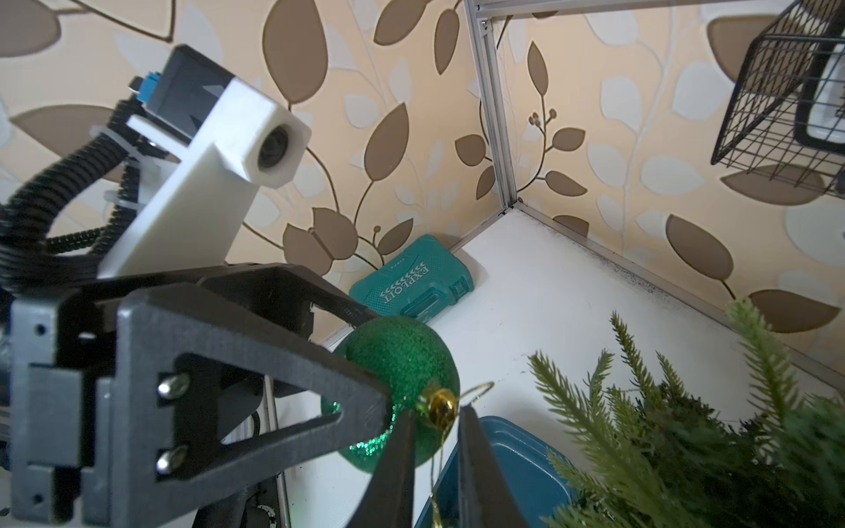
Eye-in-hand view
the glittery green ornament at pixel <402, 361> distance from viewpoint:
4 inches
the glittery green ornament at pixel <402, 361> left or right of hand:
left
